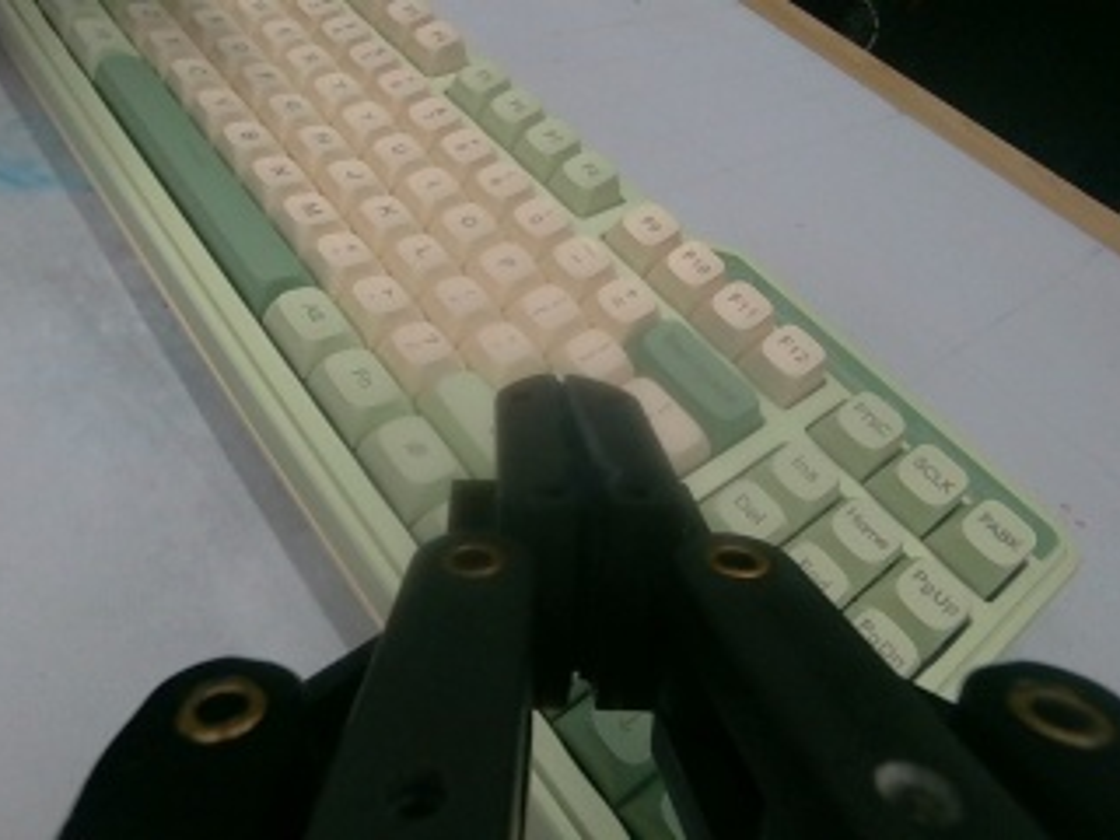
<question>What is the depth value of the keyboard at 404,250? Roughly is fine.</question>
<answer>roughly 0.21 m</answer>
<question>Need to know how long the green key at 673,358 is before moving on. Roughly is fine.</question>
<answer>roughly 0.04 m</answer>
